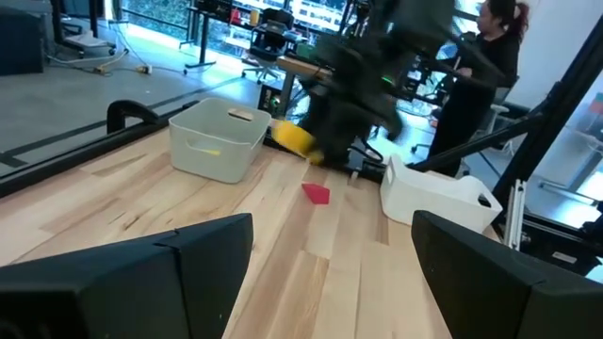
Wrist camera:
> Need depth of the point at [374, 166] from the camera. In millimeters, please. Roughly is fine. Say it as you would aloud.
seven hundred seven millimetres
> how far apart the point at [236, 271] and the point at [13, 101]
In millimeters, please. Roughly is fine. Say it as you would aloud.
three thousand one hundred ninety-two millimetres
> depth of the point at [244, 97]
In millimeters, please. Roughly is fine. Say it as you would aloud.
three thousand six hundred eighty-six millimetres
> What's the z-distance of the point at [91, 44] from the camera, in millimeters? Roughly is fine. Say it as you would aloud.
three thousand five hundred seventy-eight millimetres
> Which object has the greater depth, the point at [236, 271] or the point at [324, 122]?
the point at [324, 122]
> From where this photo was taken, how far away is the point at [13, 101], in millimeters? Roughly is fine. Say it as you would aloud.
two thousand three hundred eighteen millimetres
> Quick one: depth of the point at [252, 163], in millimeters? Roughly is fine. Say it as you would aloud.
six hundred twenty millimetres
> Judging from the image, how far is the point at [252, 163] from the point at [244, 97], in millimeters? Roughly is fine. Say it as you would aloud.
three thousand two hundred fifty-two millimetres
